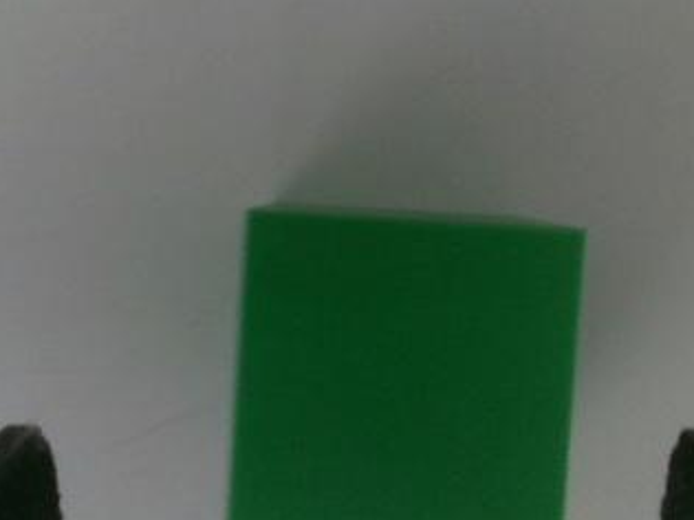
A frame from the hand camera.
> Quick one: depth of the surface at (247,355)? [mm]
~141 millimetres
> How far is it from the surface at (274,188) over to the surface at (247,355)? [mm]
~55 millimetres
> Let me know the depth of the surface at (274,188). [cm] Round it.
~19 centimetres
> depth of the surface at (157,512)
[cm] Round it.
~19 centimetres
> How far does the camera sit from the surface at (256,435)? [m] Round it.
~0.14 metres
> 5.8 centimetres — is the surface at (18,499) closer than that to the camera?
no
